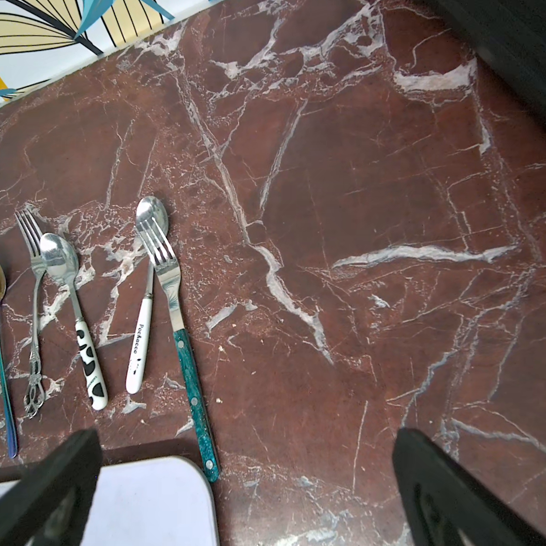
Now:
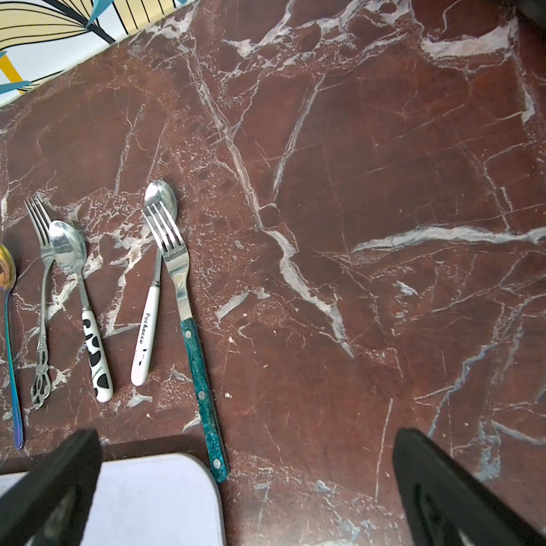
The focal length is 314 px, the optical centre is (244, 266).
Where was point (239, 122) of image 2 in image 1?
[227, 141]
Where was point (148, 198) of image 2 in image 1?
[140, 214]
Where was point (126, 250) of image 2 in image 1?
[118, 262]
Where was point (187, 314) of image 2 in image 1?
[179, 325]
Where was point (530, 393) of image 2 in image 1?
[483, 393]
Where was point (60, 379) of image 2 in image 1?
[54, 388]
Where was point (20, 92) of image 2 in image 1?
[5, 100]
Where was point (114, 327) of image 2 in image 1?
[108, 338]
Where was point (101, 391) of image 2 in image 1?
[96, 400]
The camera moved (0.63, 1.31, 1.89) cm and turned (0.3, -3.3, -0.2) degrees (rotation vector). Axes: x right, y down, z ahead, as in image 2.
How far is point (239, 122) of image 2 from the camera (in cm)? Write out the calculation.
Match in image 1: (227, 141)
Lens distortion: small, but non-square pixels can throw off triangulation
Depth by eye ~ 30.7 cm
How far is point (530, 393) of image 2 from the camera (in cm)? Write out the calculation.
Match in image 1: (483, 393)
Lens distortion: small, but non-square pixels can throw off triangulation
Depth by eye ~ 19.0 cm
